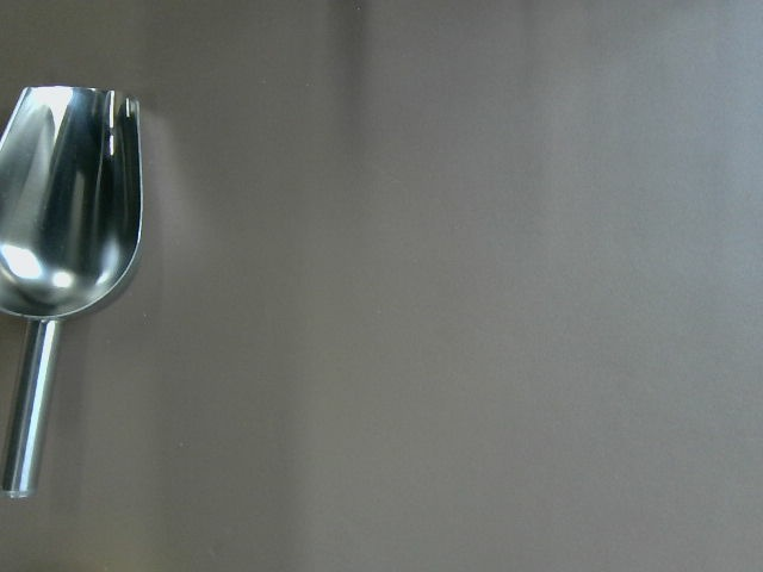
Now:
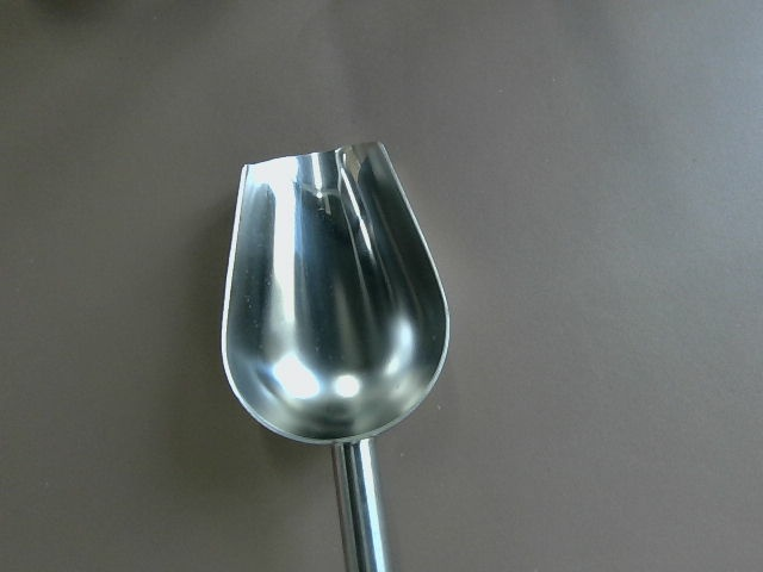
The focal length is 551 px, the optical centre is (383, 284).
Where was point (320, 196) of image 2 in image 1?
[83, 126]
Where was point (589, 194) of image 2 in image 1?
[304, 184]
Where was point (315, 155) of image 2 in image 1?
[90, 91]
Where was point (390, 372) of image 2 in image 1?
[100, 279]
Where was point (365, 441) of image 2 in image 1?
[52, 322]
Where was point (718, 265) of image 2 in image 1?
[380, 263]
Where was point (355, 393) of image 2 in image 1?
[66, 286]
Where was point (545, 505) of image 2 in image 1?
[202, 402]
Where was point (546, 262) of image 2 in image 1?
[256, 227]
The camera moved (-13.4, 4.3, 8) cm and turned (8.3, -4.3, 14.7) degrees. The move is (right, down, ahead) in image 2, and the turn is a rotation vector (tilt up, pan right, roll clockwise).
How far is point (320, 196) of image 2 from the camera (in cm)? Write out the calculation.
Same point in image 1: (83, 126)
Lens distortion: small
Without the rotation = (83, 126) rotated by (-8.3, 4.3, -14.7) degrees = (121, 284)
Disparity in x = 121 − 320 = -199 px
Pixels from centre = 121 − 383 = -262 px
Depth = (focal length × move right − pixels from centre × move ahead) / disparity = (551 × (-13.4) − (-262) × 8) / (-199) = (-7383.4 − (-2096)) / (-199) = -5287.4 / (-199) = 26.6 cm
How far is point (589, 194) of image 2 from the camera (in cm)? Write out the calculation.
Same point in image 1: (304, 184)
Lens distortion: small
Without the rotation = (304, 184) rotated by (-8.3, 4.3, -14.7) degrees = (334, 282)
Disparity in x = 334 − 589 = -255 px
Pixels from centre = 334 − 383 = -49 px
Depth = (focal length × move right − pixels from centre × move ahead) / disparity = (551 × (-13.4) − (-49) × 8) / (-255) = (-7383.4 − (-392)) / (-255) = -6991.4 / (-255) = 27.4 cm
